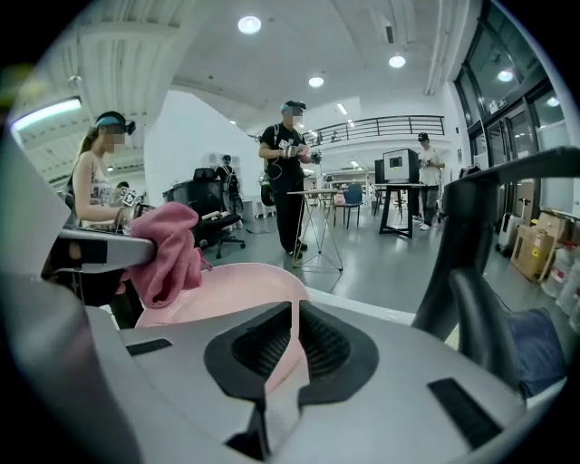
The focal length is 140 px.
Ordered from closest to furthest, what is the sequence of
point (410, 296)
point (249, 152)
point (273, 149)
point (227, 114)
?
point (410, 296) < point (273, 149) < point (249, 152) < point (227, 114)

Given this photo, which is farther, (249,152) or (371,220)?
(249,152)

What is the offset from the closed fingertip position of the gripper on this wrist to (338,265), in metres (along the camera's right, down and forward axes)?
(0.428, 0.240, 1.127)

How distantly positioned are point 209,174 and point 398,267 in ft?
8.455

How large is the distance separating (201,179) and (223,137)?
7.270ft

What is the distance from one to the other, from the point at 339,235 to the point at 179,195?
251.8cm

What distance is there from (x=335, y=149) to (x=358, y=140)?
103.6cm

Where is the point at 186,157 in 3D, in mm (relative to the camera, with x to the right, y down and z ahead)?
(-2214, -1603, 2193)

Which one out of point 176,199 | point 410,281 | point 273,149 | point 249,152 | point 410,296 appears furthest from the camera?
point 249,152

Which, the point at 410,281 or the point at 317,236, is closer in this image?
the point at 410,281

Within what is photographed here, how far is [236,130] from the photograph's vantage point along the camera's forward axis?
325.7 cm

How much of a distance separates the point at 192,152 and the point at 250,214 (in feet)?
6.687

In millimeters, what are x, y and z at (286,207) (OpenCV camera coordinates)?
(-68, -277, 1406)

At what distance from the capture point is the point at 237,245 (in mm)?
2005

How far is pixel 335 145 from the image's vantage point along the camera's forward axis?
509.5cm

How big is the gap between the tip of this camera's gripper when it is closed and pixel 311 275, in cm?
108.4

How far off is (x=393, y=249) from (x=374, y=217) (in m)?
1.958

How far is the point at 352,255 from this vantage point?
140.9cm

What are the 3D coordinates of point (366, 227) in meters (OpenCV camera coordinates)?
(1.370, -0.144, 2.398)

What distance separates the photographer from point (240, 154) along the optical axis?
3.484 m

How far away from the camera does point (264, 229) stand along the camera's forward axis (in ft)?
9.125

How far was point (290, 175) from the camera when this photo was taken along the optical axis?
4.344 ft

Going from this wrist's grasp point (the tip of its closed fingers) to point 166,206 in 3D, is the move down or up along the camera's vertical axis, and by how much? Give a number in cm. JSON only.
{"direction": "up", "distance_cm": 8.9}

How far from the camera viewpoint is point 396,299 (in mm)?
737

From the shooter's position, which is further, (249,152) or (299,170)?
(249,152)

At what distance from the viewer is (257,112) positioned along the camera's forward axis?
5712 mm

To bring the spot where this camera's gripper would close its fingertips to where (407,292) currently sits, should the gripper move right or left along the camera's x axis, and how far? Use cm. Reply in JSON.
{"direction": "right", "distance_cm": 81.6}
